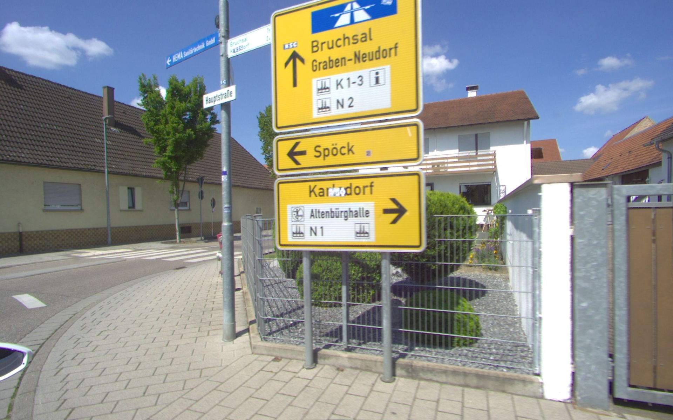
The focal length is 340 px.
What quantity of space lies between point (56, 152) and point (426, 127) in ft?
65.3

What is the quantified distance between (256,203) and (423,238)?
1166 inches

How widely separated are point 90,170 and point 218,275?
13.7 metres

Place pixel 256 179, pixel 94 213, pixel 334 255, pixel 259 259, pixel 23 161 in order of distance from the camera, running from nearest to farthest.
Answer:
pixel 334 255
pixel 259 259
pixel 23 161
pixel 94 213
pixel 256 179

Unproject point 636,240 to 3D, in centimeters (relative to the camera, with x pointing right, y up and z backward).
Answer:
(215, -17, -247)

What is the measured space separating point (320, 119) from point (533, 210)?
2229mm

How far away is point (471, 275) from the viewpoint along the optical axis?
6833 millimetres

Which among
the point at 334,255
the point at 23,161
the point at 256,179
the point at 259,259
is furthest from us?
the point at 256,179

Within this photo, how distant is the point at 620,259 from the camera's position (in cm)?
251

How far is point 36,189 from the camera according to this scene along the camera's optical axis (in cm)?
1545

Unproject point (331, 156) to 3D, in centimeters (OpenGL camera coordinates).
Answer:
(-5, 49, -296)

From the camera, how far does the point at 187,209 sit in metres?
23.6

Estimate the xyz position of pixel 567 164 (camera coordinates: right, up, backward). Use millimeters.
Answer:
(25532, 5564, -38106)

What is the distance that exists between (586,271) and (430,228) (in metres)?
1.14

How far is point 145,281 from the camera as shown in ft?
26.6

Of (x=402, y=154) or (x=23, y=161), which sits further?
(x=23, y=161)

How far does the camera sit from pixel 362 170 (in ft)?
10.3

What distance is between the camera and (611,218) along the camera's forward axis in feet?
8.07

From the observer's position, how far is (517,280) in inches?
206

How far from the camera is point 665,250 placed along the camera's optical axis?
7.85 feet

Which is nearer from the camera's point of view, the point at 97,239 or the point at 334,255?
the point at 334,255

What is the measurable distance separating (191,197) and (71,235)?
819 cm
